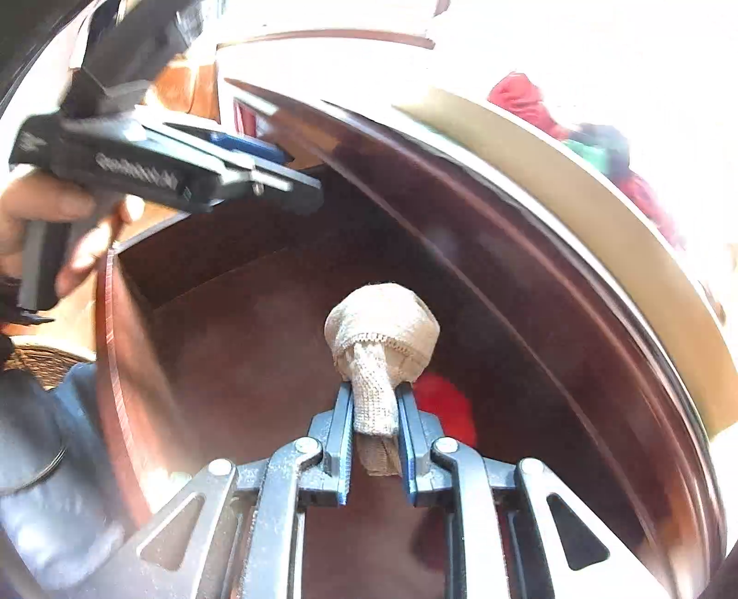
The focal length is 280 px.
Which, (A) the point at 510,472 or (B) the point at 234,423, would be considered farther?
(B) the point at 234,423

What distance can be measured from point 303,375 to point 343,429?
0.313ft

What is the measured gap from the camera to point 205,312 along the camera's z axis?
184 millimetres

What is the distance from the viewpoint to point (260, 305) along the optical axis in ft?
0.638

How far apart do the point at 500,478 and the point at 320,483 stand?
49 millimetres

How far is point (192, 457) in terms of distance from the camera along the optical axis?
126 millimetres

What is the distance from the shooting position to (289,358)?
0.176 metres

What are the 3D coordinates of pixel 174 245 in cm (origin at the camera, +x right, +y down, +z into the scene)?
(-14.1, -5.1, 15.9)

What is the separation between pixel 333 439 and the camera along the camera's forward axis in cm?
7.7

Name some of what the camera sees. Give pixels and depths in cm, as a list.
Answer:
- rolled beige underwear (383, 323): 10.5 cm
- red underwear (445, 406): 16.2 cm
- wooden drawer (222, 332): 17.8 cm

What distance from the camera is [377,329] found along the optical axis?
0.104 m

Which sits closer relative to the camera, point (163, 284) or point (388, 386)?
point (388, 386)

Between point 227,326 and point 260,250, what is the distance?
0.069 meters

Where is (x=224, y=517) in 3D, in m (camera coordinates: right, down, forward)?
(-0.036, 0.048, 0.048)

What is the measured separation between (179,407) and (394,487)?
0.464 feet

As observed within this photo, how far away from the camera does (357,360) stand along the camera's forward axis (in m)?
0.102

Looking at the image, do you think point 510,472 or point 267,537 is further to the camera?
point 510,472

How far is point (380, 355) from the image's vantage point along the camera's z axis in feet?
0.333
